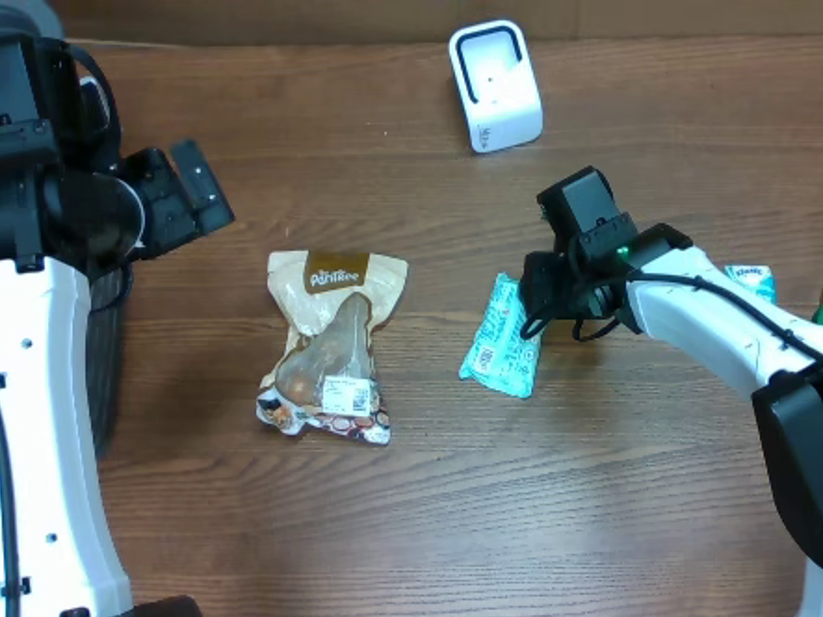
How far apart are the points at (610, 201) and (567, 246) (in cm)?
5.6
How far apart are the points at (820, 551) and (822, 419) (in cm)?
9.0
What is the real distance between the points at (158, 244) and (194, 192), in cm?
4.7
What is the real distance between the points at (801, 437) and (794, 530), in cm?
8.9
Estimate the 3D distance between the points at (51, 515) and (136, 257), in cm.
25.4
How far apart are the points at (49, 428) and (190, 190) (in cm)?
26.2
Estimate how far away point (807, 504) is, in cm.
49.5
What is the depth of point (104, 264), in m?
0.60
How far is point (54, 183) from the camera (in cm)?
42.6
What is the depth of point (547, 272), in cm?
83.2
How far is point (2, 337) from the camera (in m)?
0.40
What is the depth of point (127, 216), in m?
0.55
